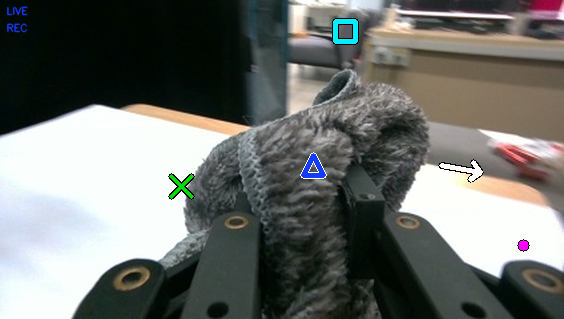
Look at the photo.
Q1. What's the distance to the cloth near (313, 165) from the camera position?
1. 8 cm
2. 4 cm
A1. 1

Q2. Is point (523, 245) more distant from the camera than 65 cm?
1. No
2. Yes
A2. 1

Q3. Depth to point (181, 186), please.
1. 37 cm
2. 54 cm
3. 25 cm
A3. 1

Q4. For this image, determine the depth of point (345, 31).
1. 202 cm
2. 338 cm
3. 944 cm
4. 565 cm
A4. 2

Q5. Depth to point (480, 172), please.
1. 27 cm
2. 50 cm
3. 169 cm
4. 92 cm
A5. 3

